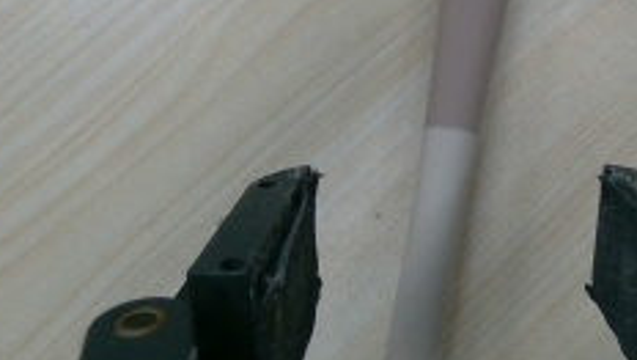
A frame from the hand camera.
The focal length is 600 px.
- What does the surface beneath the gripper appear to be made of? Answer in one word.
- Wood
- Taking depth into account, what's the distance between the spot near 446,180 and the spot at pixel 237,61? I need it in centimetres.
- 8.0 centimetres
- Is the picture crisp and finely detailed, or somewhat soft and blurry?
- Somewhat soft and blurry
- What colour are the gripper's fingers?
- The gripper's fingers are black.
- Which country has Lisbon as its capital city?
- Portugal
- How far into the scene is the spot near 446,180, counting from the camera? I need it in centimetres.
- 15.9 centimetres
